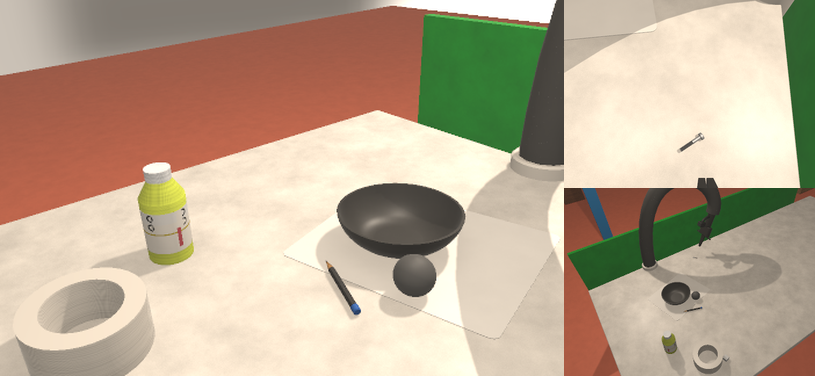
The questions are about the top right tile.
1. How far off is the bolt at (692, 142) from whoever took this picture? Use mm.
About 204 millimeters from the camera.
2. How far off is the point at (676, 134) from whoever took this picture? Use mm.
About 211 millimeters from the camera.
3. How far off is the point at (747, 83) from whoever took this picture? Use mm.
About 242 millimeters from the camera.
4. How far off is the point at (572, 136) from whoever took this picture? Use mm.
About 202 millimeters from the camera.
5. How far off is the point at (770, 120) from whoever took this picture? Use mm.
About 226 millimeters from the camera.
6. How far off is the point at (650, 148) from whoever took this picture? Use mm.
About 204 millimeters from the camera.
